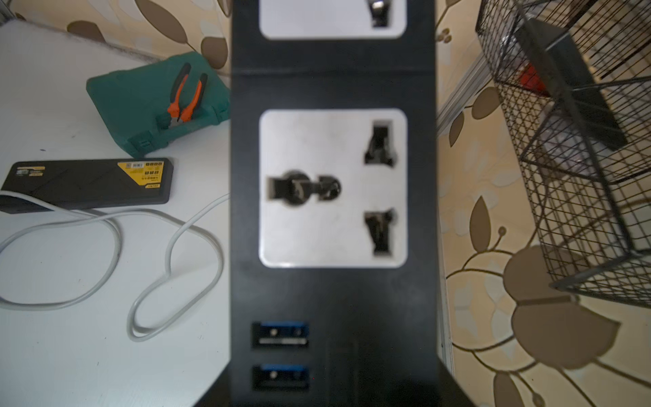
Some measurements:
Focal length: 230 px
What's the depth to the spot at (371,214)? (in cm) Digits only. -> 5.7
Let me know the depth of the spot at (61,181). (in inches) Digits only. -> 16.2
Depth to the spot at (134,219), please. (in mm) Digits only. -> 430
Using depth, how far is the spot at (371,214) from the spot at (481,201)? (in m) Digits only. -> 0.448
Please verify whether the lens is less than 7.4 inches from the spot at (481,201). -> No
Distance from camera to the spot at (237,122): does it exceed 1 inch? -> Yes
